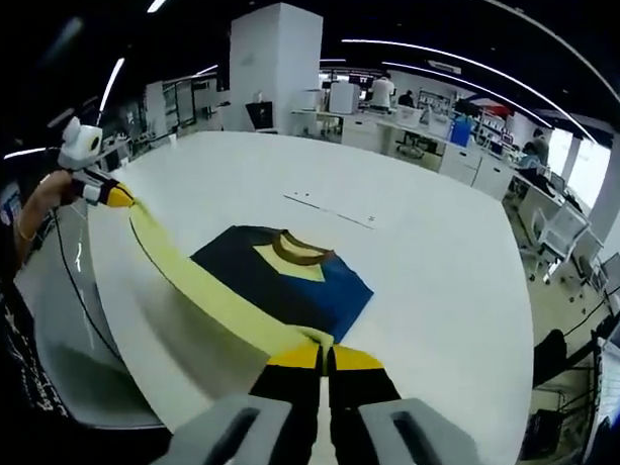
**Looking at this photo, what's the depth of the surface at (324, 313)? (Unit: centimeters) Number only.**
31.1

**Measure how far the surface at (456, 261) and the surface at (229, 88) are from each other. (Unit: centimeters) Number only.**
354.3

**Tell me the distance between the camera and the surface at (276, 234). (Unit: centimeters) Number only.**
46.4

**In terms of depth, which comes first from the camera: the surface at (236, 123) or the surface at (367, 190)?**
surface at (367, 190)

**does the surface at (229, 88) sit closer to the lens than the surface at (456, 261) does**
no

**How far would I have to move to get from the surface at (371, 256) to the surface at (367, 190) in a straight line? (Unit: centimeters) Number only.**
29.6

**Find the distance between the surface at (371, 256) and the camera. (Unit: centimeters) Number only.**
41.8

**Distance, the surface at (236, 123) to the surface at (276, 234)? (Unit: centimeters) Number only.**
306.2

